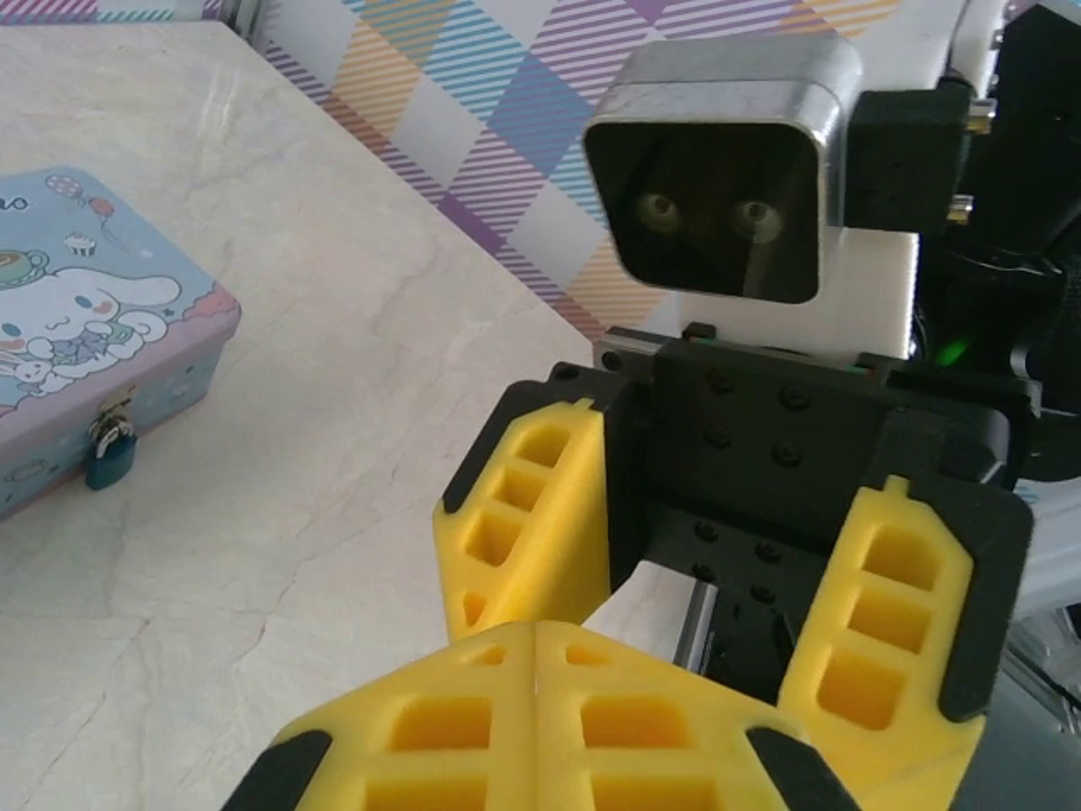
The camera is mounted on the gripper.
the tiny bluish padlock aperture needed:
21 mm
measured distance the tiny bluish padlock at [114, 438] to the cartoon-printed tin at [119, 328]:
55 mm
